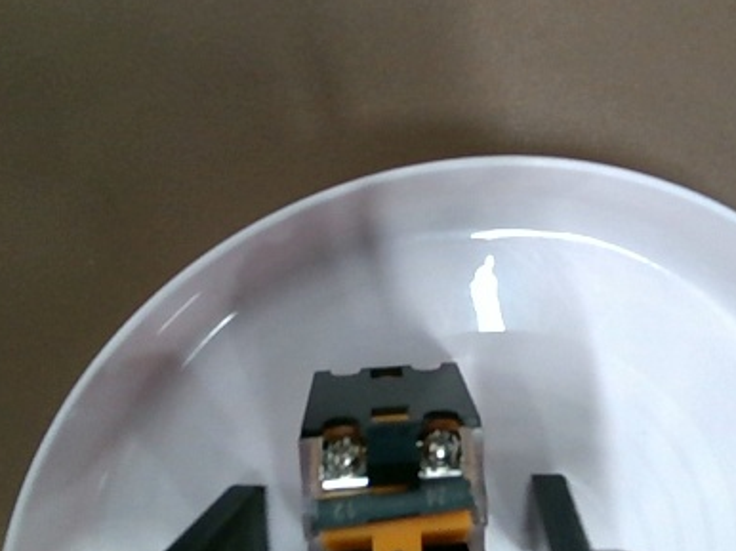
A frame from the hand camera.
To aim at the plate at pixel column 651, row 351, where should the TCP go, across and up or down, in millimetres? Tell me briefly.
53 mm right and 39 mm up in the gripper frame.
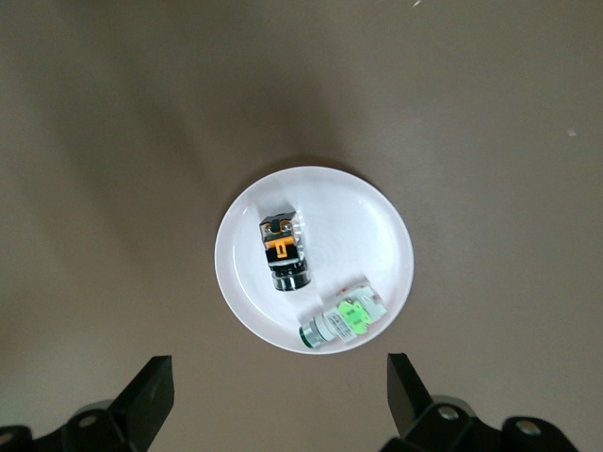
To aim at the plate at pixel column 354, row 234, where should the TCP go, across and up or down, in millimetres? Tell me briefly.
59 mm right and 33 mm up in the gripper frame.
